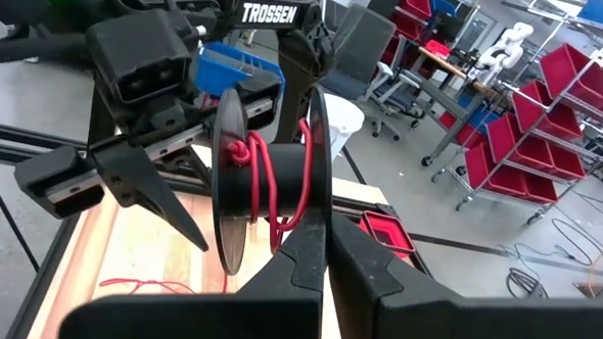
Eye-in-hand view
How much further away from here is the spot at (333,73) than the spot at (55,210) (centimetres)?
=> 278.4 cm
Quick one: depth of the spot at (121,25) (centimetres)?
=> 18.2 cm
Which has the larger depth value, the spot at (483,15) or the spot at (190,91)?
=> the spot at (483,15)
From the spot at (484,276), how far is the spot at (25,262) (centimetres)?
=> 268.5 cm
